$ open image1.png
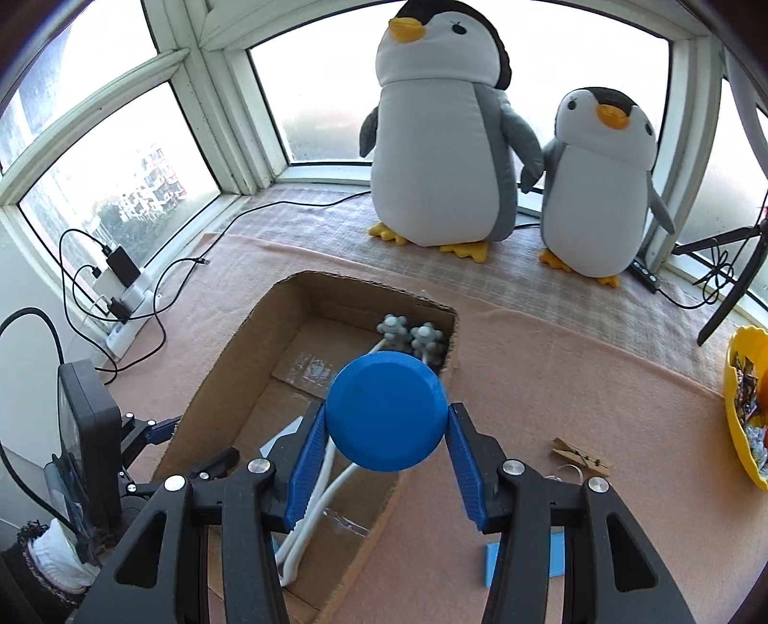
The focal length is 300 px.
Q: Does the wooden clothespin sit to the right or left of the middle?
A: Right.
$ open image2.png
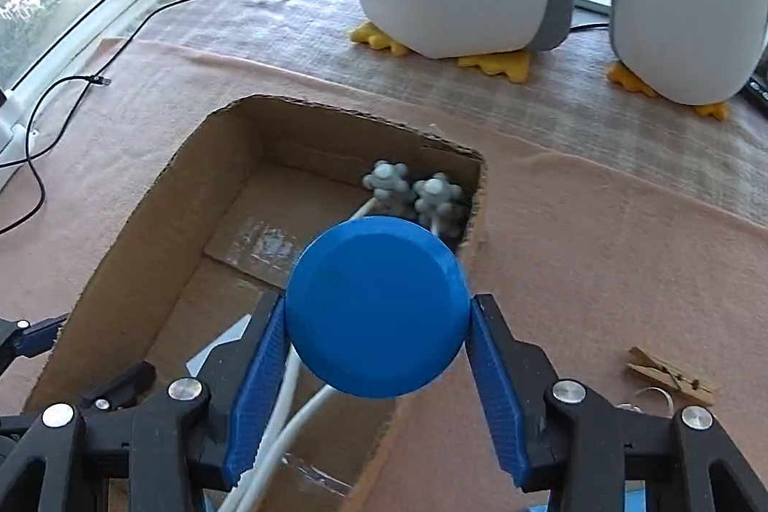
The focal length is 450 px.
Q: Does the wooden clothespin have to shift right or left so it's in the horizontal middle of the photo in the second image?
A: Left.
